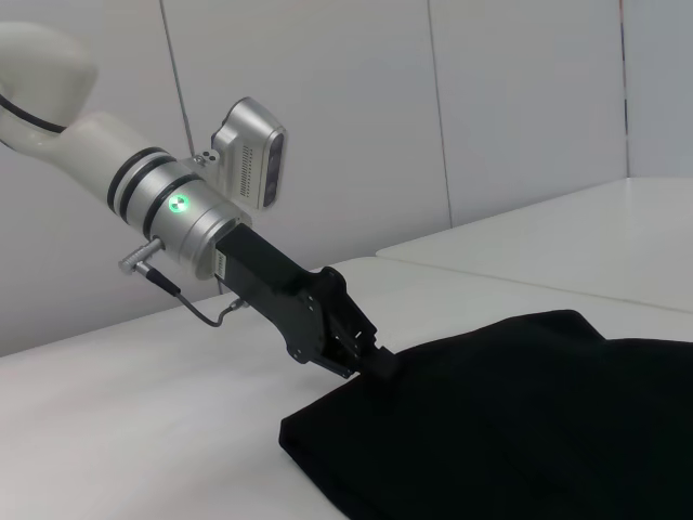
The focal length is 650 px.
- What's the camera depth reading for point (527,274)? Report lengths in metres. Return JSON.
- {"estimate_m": 0.710}
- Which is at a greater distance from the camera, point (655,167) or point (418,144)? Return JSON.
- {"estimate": "point (655,167)"}
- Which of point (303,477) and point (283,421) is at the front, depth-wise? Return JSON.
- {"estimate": "point (303,477)"}
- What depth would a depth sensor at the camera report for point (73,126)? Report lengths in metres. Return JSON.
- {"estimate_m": 0.465}
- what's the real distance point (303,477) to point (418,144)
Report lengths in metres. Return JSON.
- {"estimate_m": 0.710}
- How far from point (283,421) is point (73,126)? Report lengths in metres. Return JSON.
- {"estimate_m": 0.253}
